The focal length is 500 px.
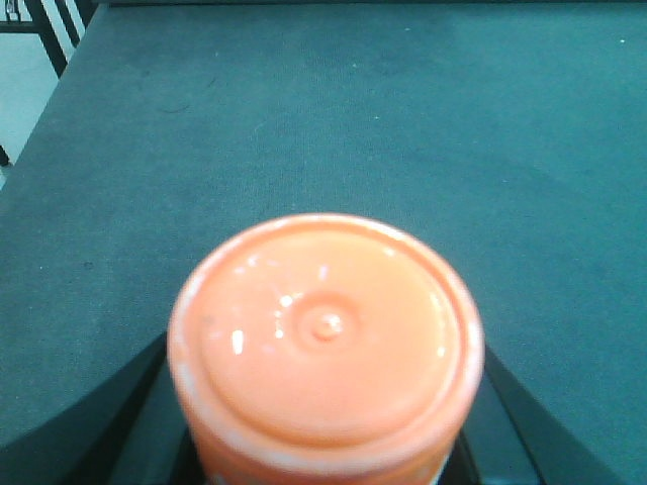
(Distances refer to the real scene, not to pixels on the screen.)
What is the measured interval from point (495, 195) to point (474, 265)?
9.9 centimetres

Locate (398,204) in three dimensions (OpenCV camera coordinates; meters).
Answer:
(0.091, -0.017, 0.518)

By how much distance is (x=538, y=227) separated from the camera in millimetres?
493

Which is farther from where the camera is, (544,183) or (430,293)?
(544,183)

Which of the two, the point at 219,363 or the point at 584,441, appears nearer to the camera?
the point at 219,363

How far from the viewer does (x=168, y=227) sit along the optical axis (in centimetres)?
50.0

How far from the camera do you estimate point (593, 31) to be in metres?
0.742

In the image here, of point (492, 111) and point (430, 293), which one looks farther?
point (492, 111)

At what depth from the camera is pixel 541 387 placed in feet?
1.270

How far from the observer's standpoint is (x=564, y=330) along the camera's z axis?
41.8cm

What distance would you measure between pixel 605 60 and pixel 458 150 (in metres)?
0.304

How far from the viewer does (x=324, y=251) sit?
0.091 metres

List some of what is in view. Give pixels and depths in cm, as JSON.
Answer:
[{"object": "orange cylinder", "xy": [324, 304], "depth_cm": 8.4}]

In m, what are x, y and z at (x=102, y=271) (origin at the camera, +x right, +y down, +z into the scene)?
(-0.192, 0.046, 0.463)

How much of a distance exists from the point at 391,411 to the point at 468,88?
25.43 inches

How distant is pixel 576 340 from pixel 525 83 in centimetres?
37.8

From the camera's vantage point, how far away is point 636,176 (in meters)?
0.538

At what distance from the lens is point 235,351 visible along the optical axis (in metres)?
0.078
